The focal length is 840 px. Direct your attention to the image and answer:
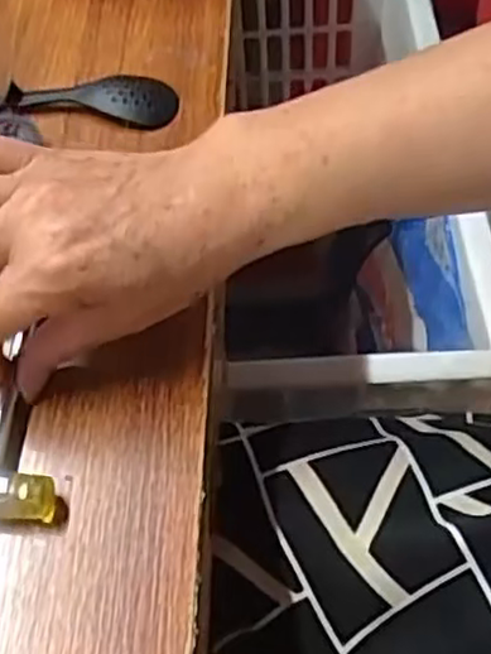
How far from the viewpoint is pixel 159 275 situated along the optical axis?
0.34 meters

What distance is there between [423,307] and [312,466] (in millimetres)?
368

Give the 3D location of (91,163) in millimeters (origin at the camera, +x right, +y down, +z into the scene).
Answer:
(-68, -72, 362)

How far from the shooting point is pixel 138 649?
1.056 feet

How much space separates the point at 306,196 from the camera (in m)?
0.35

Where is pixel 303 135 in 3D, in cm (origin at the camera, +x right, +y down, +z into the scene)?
(2.4, -8.0, 34.7)

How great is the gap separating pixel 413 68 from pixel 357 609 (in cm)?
25.6

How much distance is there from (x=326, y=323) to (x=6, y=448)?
0.71 m

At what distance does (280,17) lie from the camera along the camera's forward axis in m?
1.03

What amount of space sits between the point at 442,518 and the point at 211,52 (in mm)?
312

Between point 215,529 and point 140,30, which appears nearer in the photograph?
point 215,529

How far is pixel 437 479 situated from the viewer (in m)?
0.44

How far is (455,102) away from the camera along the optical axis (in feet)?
1.14

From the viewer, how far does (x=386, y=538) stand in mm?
411

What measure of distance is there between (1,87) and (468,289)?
0.39 m

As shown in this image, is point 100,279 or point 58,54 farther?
point 58,54

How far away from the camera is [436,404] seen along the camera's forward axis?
0.66 m

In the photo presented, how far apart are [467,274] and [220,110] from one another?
285 mm

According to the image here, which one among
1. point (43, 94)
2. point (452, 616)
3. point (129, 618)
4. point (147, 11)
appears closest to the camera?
point (129, 618)

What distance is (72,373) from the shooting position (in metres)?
0.40

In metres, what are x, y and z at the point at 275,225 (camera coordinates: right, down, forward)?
(0.013, -0.043, 0.356)

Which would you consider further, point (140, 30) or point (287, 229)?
point (140, 30)

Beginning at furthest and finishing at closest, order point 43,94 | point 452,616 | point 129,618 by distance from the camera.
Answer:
point 43,94 → point 452,616 → point 129,618
